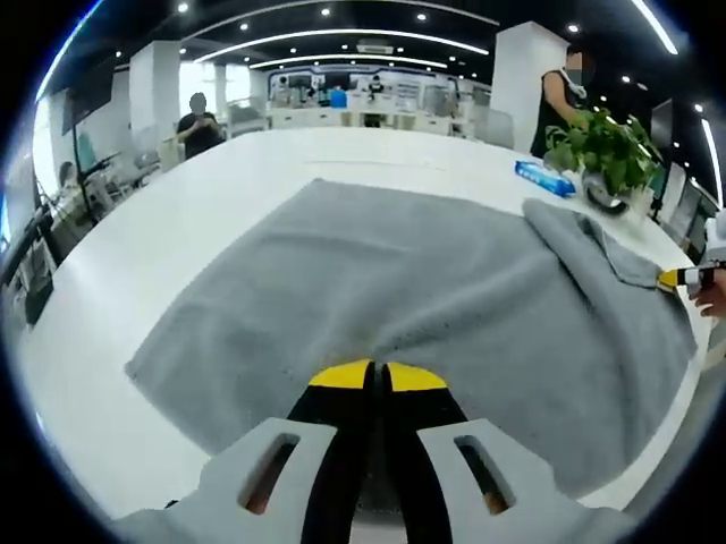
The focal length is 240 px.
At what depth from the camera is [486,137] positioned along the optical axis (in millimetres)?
2023

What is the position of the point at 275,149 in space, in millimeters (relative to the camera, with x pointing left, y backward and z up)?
(281, -593, 327)

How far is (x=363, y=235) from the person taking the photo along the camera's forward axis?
0.655 feet

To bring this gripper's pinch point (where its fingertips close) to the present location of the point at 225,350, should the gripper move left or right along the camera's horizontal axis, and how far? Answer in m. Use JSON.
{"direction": "left", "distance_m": 0.077}

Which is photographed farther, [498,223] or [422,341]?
[498,223]

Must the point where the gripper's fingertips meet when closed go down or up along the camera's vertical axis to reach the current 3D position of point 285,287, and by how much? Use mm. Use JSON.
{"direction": "up", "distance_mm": 35}

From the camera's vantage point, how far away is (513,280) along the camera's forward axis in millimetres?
158

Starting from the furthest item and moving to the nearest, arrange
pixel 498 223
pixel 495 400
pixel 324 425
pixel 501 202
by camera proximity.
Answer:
pixel 501 202 → pixel 498 223 → pixel 495 400 → pixel 324 425

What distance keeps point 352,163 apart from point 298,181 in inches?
5.61

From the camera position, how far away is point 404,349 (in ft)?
0.391

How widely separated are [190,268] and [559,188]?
2.267 ft

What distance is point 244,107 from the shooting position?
1928 mm

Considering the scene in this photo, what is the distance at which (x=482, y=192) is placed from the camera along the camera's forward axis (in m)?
0.383

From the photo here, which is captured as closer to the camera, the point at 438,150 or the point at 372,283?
the point at 372,283

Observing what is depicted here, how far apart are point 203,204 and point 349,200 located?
239mm

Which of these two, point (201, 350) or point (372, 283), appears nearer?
point (201, 350)

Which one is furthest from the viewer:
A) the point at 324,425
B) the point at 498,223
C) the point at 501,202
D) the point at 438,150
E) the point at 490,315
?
the point at 438,150

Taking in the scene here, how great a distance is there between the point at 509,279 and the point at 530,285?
2.0 centimetres

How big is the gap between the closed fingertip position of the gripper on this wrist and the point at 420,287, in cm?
5.7

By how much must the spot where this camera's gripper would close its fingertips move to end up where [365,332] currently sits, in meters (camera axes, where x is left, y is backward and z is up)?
(0.001, -0.001, 0.013)

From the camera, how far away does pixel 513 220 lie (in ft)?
0.787

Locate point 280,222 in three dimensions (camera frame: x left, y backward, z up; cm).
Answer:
(8.8, -21.5, 3.9)

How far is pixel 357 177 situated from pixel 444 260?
10.58 inches

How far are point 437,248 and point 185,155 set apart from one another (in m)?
2.630

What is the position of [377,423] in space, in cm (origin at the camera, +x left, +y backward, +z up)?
(-0.2, -9.2, -7.3)

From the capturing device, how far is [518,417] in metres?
0.086

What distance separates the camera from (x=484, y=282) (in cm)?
15.8
